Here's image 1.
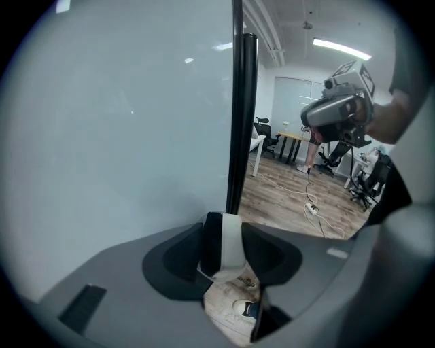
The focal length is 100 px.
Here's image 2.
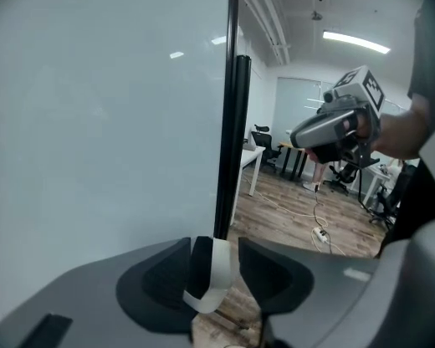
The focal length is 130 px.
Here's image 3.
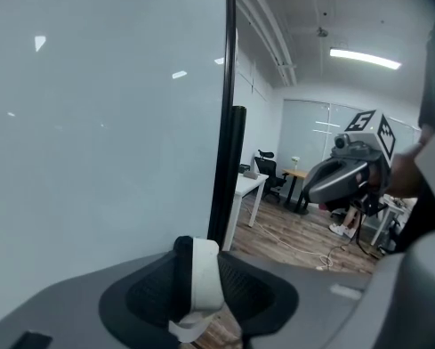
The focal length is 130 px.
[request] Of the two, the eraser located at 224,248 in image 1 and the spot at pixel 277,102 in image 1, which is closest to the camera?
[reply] eraser located at 224,248 in image 1
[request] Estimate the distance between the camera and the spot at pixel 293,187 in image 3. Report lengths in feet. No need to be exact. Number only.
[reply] 9
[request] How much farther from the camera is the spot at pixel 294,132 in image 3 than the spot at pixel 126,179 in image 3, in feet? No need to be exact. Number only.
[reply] 10
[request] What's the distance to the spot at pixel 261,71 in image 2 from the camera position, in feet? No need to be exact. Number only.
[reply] 8
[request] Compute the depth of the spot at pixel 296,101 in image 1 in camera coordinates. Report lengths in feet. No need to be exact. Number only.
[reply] 7
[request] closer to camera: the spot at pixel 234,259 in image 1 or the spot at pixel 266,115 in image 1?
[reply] spot at pixel 234,259 in image 1
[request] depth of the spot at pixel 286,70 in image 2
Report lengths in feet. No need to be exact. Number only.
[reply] 8
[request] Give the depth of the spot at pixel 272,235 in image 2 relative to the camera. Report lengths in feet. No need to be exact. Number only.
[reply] 4
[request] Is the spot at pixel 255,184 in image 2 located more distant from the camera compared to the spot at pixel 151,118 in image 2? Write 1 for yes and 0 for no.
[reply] 1
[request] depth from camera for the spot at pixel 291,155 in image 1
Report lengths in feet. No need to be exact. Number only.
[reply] 9
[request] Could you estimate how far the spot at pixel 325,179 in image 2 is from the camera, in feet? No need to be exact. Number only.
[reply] 9
